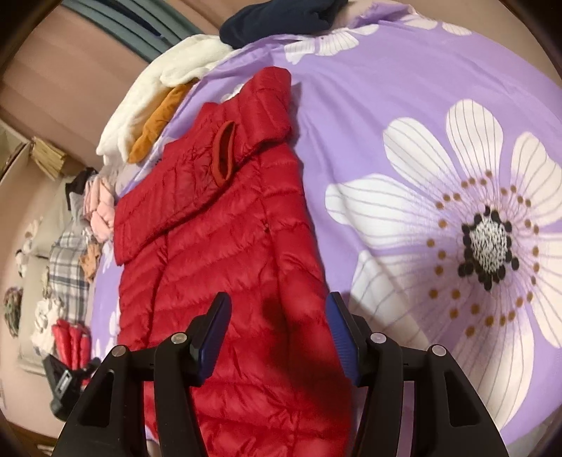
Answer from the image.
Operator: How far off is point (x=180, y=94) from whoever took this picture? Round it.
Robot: 43 centimetres from the camera.
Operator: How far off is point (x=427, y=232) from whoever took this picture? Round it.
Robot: I'd say 11 centimetres.
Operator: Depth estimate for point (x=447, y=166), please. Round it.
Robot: 12 centimetres from the camera.
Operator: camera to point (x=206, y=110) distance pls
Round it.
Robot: About 37 centimetres.
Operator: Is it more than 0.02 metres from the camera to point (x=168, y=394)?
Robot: yes
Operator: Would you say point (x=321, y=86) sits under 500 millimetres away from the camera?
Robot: yes
